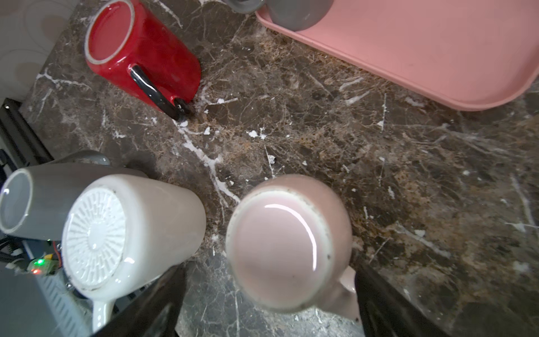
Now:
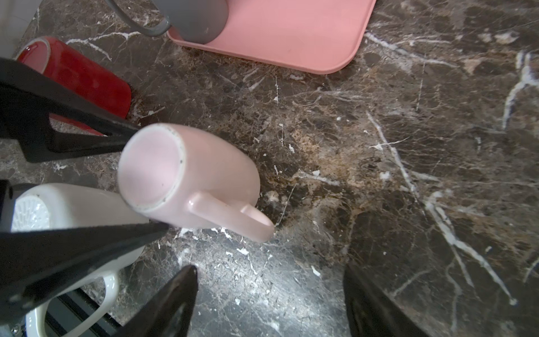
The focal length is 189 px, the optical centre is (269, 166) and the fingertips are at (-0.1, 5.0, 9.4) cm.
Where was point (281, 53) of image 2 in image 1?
[400, 66]
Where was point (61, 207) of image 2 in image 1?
[137, 212]
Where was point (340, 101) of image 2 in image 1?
[473, 151]
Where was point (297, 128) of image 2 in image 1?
[403, 169]
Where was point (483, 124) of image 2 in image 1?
out of view
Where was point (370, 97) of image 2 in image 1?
[522, 156]
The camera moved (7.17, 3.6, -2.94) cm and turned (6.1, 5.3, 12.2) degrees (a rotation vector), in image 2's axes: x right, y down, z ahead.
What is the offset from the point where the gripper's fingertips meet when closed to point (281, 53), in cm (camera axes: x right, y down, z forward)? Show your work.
Match in image 1: (400, 66)
Lens distortion: small
Without the rotation = (400, 66) rotated by (-6.1, -5.3, -12.2) degrees = (351, 74)
Shift in x = 351 - 281 = 70 px
Pixels from centre = 351 - 269 = 82 px
Depth = (focal length * move right - pixels from centre * move ahead) / shift = (189 * 7.17 - 82 * (-2.94)) / 70 = (1355.13 - (-241.08)) / 70 = 1596.21 / 70 = 22.8 cm
Right of the camera ≈ 1.5 cm
Down from the camera ≈ -12.8 cm
From the fingertips = (right, down, depth) - fingertips = (1.5, -12.8, 22.8) - (-0.1, 5.0, 9.4) = (1.6, -17.8, 13.4) cm
Would the fingertips close on that exact spot? no
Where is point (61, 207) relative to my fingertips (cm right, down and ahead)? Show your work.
Match in image 1: (137, 212)
Lens distortion: small
Without the rotation = (137, 212) rotated by (-6.1, -5.3, -12.2) degrees = (120, 271)
Shift in y = 271 - 207 = 64 px
Pixels from centre = 271 - 166 = 105 px
Depth = (focal length * move down - pixels from centre * move ahead) / shift = (189 * 3.6 - 105 * (-2.94)) / 64 = (680.4 - (-308.7)) / 64 = 989.1 / 64 = 15.5 cm
Right of the camera ≈ -17.2 cm
Down from the camera ≈ 3.1 cm
From the fingertips = (right, down, depth) - fingertips = (-17.2, 3.1, 15.5) - (-0.1, 5.0, 9.4) = (-17.1, -1.9, 6.1) cm
Would the fingertips close on that exact spot? no
